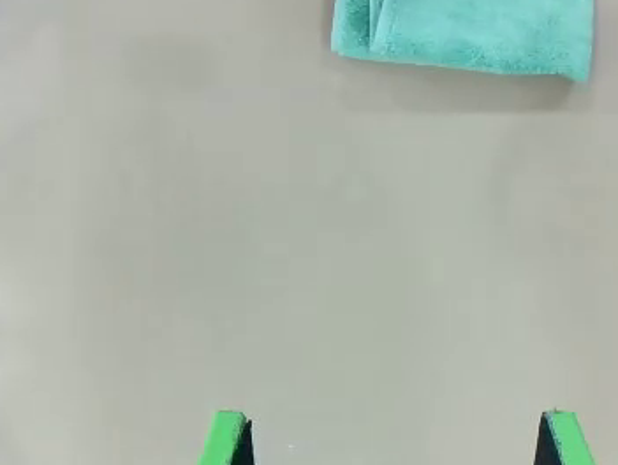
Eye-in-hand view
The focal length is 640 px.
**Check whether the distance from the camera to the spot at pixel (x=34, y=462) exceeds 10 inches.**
Yep

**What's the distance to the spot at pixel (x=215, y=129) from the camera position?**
18.9 inches

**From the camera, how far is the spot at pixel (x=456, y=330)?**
17.8 inches

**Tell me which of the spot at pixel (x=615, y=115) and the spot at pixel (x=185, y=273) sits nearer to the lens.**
The spot at pixel (x=615, y=115)

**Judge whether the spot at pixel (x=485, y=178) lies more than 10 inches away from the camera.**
Yep

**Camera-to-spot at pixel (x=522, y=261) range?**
17.3 inches

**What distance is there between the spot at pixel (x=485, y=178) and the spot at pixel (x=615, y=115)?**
4.3 inches

